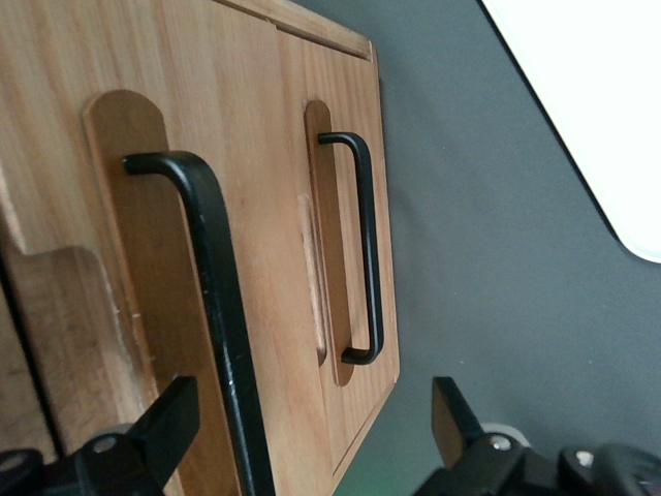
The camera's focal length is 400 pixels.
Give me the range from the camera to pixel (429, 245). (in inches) 15.4 inches
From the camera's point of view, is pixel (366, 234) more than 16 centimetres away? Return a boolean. True
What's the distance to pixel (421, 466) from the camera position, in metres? 0.472 metres
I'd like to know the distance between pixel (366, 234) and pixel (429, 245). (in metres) 0.139 metres
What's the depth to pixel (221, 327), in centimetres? 13.5 centimetres
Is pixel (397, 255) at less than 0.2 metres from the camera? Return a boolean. False
